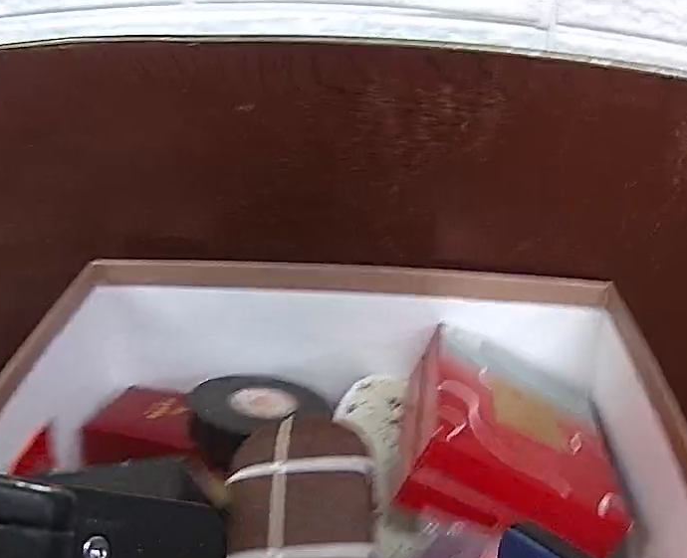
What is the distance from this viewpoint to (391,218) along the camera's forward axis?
0.416m

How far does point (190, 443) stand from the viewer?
38.5 cm

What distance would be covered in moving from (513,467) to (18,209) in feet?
1.085

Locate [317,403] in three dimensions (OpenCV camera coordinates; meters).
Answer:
(-0.014, 0.068, 0.407)

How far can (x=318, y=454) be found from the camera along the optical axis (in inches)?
11.76

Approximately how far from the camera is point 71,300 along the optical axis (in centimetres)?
38.6

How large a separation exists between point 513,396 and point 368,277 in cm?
10.5

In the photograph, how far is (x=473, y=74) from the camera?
380 millimetres

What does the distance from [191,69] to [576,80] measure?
8.17 inches

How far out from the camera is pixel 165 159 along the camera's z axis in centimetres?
41.4

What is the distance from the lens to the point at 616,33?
38.6 centimetres

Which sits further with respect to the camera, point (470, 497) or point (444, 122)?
point (444, 122)

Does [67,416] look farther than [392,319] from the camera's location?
No

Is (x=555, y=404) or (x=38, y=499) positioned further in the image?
(x=555, y=404)

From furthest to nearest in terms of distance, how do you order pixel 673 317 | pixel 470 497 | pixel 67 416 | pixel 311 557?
pixel 673 317
pixel 67 416
pixel 470 497
pixel 311 557

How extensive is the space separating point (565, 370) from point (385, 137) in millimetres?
171

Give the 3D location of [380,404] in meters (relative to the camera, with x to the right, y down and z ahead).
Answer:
(0.021, 0.070, 0.414)

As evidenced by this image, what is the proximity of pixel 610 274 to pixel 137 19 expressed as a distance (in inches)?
12.14

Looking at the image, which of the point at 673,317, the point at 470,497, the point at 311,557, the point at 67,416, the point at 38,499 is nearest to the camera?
the point at 38,499

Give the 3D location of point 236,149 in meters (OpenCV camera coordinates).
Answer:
(-0.059, -0.073, 0.408)

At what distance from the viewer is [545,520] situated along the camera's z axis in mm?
298

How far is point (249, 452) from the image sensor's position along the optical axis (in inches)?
12.16

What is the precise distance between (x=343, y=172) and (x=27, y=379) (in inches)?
7.87
